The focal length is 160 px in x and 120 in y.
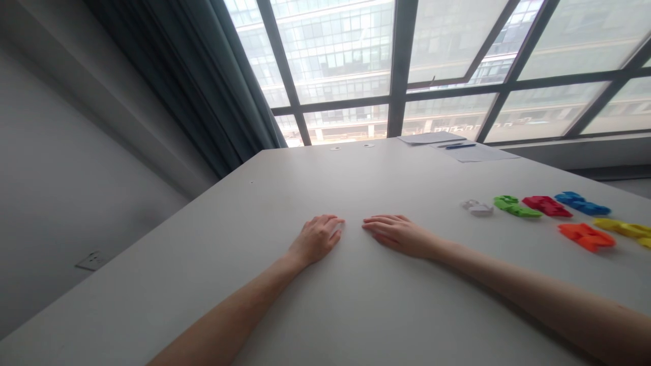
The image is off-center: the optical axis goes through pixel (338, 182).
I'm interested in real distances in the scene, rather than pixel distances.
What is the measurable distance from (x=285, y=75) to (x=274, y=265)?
1457 mm

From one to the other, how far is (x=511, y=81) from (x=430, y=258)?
177.3 cm

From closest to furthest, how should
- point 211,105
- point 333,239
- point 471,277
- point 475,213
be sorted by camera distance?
point 471,277
point 333,239
point 475,213
point 211,105

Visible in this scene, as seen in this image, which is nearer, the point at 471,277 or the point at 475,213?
the point at 471,277

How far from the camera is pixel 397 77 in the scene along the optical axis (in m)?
1.11

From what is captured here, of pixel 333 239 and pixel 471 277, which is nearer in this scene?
pixel 471 277

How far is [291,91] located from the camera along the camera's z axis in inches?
46.36

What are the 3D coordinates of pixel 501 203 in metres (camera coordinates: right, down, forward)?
(0.389, 0.065, 0.380)

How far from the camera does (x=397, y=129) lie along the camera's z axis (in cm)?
136.3

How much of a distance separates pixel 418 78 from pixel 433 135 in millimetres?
1027

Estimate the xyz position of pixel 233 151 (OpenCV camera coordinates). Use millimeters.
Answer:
(-835, -331, 1265)

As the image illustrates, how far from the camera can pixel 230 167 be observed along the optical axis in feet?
4.37

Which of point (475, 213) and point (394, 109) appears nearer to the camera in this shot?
point (475, 213)

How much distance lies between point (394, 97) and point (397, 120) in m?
0.21

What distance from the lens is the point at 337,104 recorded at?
125.5 cm

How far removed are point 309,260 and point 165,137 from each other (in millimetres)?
1407

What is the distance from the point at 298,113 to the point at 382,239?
1371 millimetres

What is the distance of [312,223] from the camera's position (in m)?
0.35

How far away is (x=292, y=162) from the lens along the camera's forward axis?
1.03 meters

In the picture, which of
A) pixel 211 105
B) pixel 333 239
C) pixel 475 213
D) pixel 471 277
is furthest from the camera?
pixel 211 105

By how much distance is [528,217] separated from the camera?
34.2 cm

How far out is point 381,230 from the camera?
32.1 cm

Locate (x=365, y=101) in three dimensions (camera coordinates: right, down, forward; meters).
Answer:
(0.213, -0.859, 1.260)
